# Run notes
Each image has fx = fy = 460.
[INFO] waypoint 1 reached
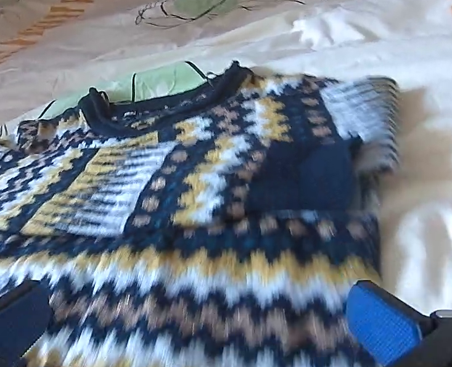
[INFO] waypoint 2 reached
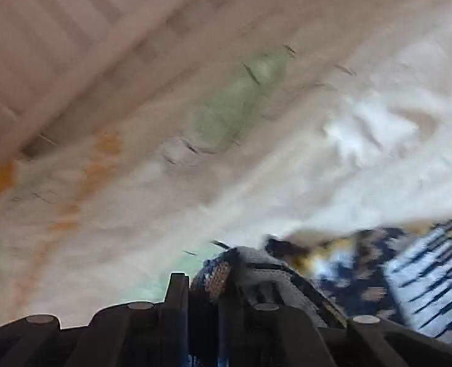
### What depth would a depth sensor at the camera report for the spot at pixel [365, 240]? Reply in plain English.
It's roughly 0.277 m from the lens.

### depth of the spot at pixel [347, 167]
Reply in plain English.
That's 0.365 m.

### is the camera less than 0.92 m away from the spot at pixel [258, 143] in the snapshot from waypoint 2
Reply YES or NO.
YES

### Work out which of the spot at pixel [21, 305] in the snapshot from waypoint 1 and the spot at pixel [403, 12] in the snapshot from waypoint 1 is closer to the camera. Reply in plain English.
The spot at pixel [21, 305] in the snapshot from waypoint 1 is the nearer one.

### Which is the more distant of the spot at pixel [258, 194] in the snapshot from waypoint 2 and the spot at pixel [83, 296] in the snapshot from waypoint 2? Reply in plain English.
The more distant is the spot at pixel [83, 296] in the snapshot from waypoint 2.

